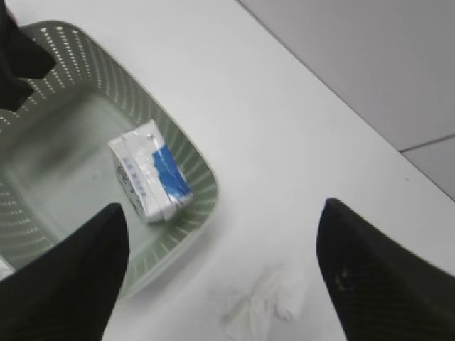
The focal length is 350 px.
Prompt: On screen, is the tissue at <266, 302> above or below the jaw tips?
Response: Below.

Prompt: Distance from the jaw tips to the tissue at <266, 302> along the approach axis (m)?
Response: 0.169 meters.

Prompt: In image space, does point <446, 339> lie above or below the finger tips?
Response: Below.

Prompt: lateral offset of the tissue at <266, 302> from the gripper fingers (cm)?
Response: 4.5 centimeters to the right.

